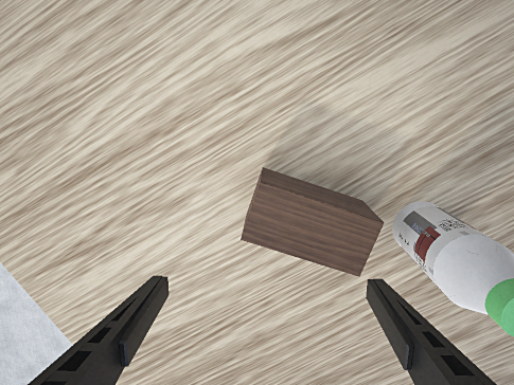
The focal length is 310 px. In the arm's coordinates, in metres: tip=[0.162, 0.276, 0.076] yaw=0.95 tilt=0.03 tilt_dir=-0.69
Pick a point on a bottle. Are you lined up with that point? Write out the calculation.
Bottle: at (470, 268)
Where the gripper would land: (269, 194)
Offset right in the picture ≈ 0.128 m
Offset up in the picture ≈ -0.034 m
Picture right, in the arm's axes = (cos(yaw), sin(yaw)) = (cos(0.95), sin(0.95)) = (0.582, 0.813)
Picture up, in the arm's axes = (-sin(yaw), cos(yaw)) = (-0.813, 0.582)
Move = offset right · picture right + offset up · picture up = 0.128 · (0.582, 0.813) + (-0.034) · (-0.813, 0.582) = (0.102, 0.084) m
New position = tip + move = (0.162, 0.276) + (0.102, 0.084) = (0.264, 0.360) m
Distance to move = √(0.102² + 0.084²) = 0.132 m
Lined up (within 0.02 m)? 0.132 ≥ 0.02, so no
